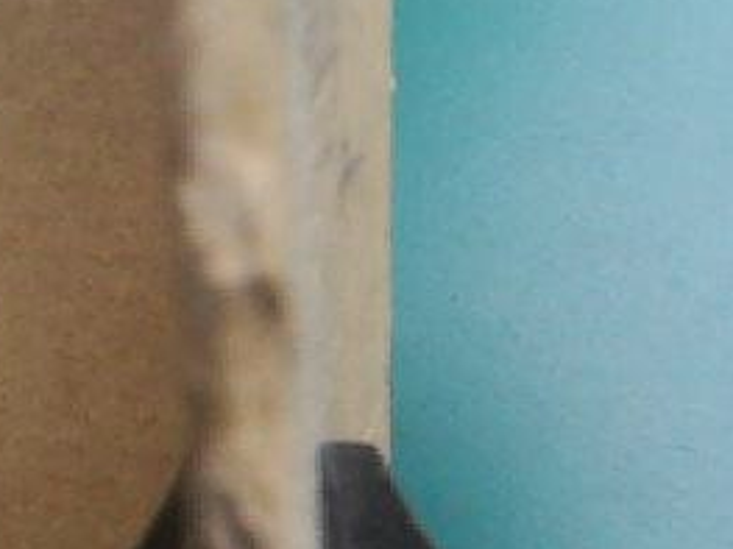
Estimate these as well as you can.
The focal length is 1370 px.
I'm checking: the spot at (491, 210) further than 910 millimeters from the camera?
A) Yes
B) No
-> B)
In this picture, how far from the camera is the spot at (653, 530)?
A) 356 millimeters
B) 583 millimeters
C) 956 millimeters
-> A)
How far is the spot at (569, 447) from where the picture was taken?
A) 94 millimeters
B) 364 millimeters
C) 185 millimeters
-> B)
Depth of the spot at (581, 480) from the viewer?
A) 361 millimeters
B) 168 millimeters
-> A)
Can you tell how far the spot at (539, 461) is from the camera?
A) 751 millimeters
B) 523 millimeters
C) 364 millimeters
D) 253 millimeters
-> C)
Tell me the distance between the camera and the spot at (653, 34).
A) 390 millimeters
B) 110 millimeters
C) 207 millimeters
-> A)
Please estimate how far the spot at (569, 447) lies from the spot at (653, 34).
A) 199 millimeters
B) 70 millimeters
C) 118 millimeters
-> C)
